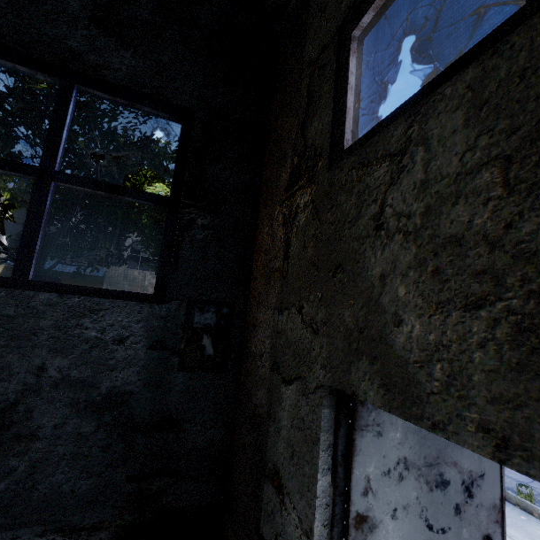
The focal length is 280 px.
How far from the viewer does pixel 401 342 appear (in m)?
1.37

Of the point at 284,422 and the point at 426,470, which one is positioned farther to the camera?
the point at 284,422

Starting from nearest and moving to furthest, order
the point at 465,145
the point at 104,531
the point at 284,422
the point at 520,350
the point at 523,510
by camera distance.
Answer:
the point at 520,350 < the point at 465,145 < the point at 284,422 < the point at 104,531 < the point at 523,510

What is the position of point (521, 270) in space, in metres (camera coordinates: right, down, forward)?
(0.84, 0.00, 0.96)

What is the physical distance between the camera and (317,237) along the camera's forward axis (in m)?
2.26

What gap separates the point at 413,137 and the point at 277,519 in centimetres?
276

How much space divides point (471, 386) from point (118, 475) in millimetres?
3388

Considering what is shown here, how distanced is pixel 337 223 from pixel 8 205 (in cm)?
842

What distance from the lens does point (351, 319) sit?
5.66 feet

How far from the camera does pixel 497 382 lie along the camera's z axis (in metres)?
0.98

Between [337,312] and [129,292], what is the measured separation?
2389 mm

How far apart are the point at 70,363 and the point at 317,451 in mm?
2540

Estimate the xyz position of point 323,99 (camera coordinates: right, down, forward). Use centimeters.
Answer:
(48, -152, 254)

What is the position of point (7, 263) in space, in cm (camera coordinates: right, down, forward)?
(-1817, -46, 1933)

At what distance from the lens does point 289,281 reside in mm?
2601

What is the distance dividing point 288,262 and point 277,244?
386 millimetres

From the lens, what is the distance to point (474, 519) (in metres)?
1.94

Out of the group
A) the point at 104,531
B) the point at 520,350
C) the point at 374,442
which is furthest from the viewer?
the point at 104,531

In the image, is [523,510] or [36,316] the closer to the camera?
[36,316]

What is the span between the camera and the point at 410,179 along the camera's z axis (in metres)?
1.47

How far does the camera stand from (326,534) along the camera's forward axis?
5.80ft

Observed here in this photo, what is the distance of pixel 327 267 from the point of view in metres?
2.06

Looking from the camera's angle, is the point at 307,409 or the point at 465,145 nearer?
the point at 465,145
